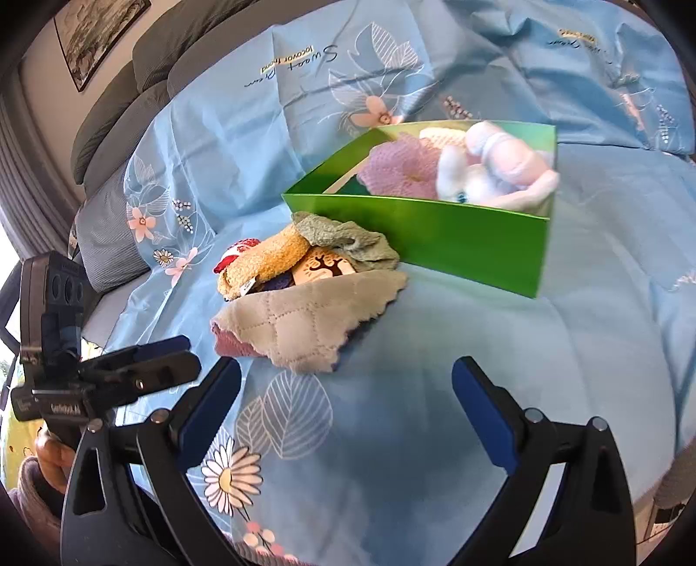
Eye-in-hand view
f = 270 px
Hey, which is nearer the camera, the spot at [301, 406] or the spot at [206, 419]?
The spot at [206, 419].
What's the as-the-crow-flies distance from the spot at [206, 419] to the spot at [353, 176]?
0.336 m.
Find the distance between the spot at [192, 116] and the camera.
0.387 m.
